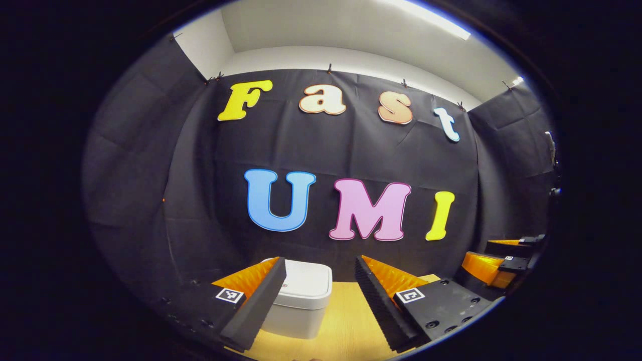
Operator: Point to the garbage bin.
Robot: column 301, row 300
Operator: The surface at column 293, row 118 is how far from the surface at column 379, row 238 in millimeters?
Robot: About 780 millimetres apart.
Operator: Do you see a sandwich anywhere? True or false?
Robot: false
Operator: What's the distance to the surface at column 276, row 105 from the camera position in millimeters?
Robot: Maybe 715 millimetres.
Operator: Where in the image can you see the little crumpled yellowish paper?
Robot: I'd need a view that shows the little crumpled yellowish paper, and this one doesn't.
